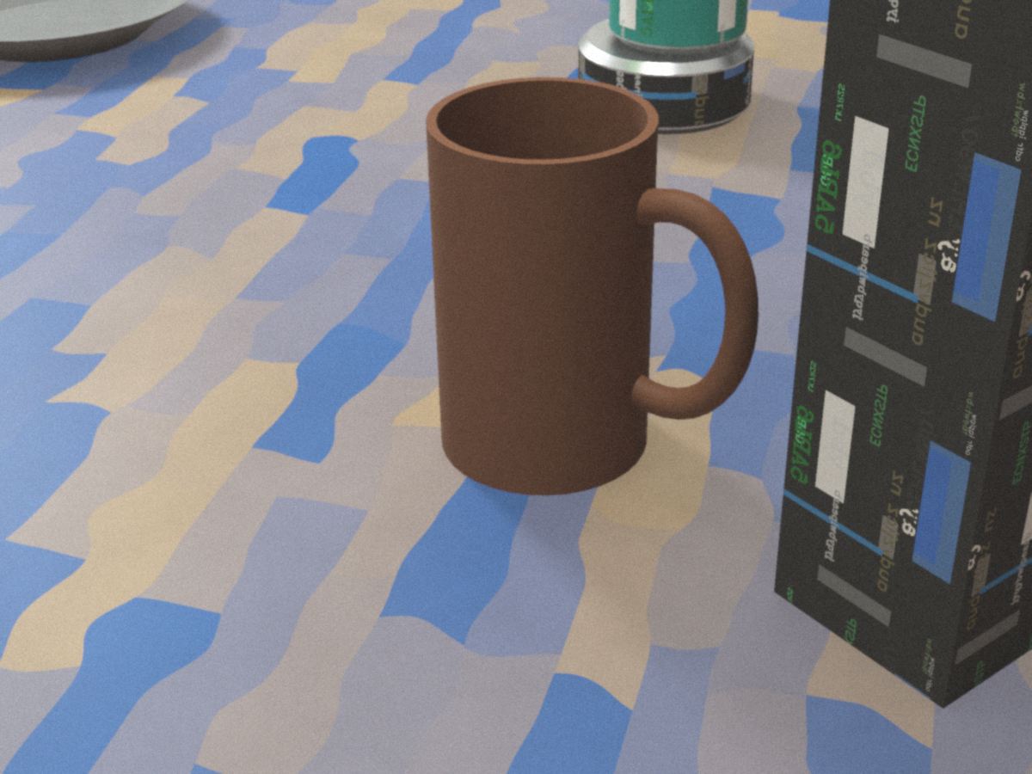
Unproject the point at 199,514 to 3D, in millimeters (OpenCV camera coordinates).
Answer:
(-97, 39, 466)

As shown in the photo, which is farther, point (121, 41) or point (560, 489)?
point (121, 41)

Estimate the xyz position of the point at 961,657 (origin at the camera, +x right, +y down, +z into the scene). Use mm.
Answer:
(112, 68, 383)

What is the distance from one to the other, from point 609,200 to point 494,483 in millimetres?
101

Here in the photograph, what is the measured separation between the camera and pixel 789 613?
1.387 feet

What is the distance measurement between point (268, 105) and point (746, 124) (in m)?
0.237

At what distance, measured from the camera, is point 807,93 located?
763 mm

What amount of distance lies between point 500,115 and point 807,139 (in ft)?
0.920

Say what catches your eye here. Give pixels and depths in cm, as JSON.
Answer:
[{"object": "mug", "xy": [561, 283], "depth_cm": 43.4}]

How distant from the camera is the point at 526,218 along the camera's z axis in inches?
16.64

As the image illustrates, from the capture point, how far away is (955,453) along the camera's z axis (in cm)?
35.6

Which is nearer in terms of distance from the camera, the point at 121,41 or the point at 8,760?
the point at 8,760

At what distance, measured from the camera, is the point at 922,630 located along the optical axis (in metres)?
0.385

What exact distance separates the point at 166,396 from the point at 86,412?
2.7 centimetres

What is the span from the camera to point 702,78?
703mm

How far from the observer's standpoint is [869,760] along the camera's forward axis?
0.375 m

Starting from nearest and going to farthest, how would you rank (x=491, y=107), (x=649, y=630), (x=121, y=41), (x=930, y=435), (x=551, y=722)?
(x=930, y=435) → (x=551, y=722) → (x=649, y=630) → (x=491, y=107) → (x=121, y=41)

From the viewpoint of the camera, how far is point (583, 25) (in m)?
0.859
